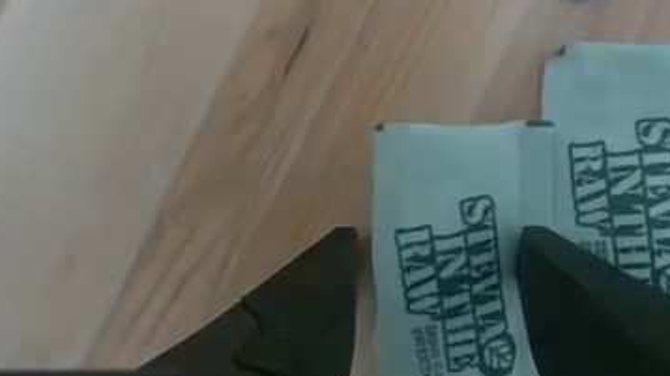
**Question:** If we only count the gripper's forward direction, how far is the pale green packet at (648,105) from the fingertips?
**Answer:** 0.3in

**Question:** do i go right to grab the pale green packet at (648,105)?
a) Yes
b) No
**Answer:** a)

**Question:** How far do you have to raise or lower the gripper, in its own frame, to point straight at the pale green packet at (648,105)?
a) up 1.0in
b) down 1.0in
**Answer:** a)

